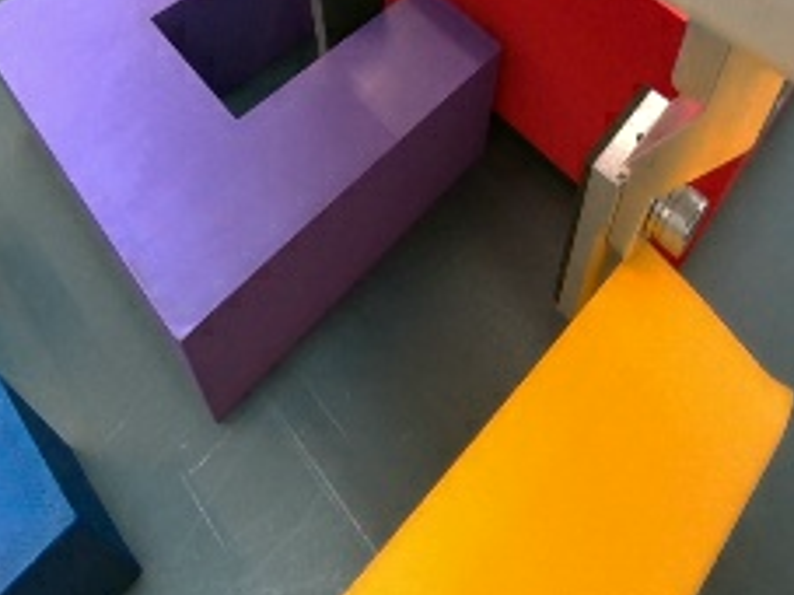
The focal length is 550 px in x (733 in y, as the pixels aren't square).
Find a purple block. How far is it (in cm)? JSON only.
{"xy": [239, 236], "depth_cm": 11.6}
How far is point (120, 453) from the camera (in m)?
0.125
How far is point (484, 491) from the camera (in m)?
0.089
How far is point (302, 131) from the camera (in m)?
0.130
